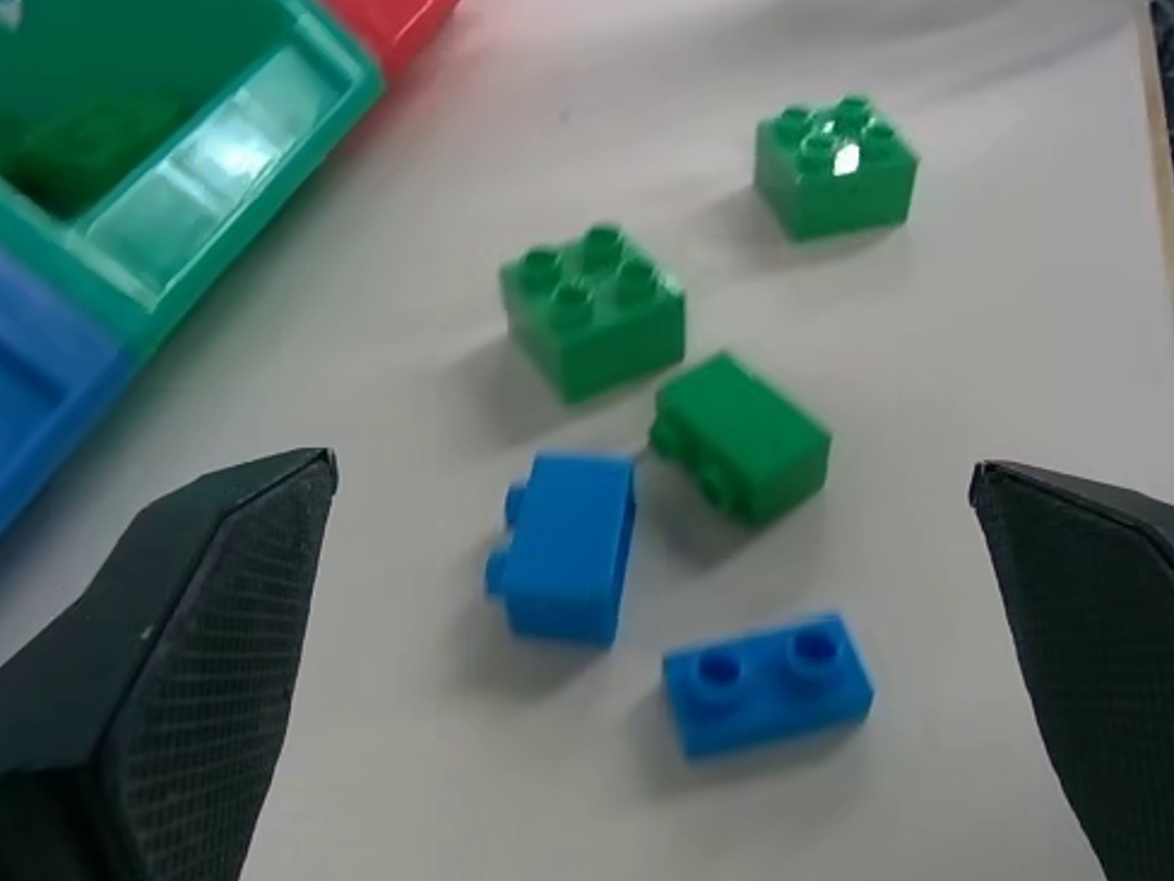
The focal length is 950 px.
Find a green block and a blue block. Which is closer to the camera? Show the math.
Green block: at (593, 306), depth ≈ 21.2 cm
Blue block: at (759, 689), depth ≈ 15.3 cm
Comparison: 15.3 < 21.2
Closer: blue block
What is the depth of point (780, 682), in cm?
15.3
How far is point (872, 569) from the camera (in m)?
0.178
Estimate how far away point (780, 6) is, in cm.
33.4
